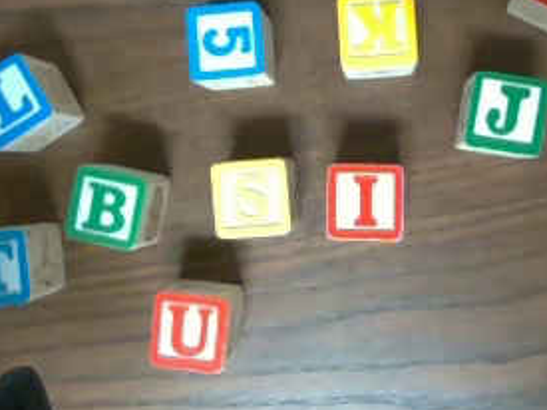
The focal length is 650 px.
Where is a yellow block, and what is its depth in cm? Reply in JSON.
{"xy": [253, 184], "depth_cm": 25.7}
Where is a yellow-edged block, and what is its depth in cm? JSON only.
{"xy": [376, 12], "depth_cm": 25.4}
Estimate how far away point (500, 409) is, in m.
0.281
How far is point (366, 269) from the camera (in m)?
0.284
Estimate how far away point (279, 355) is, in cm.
28.7
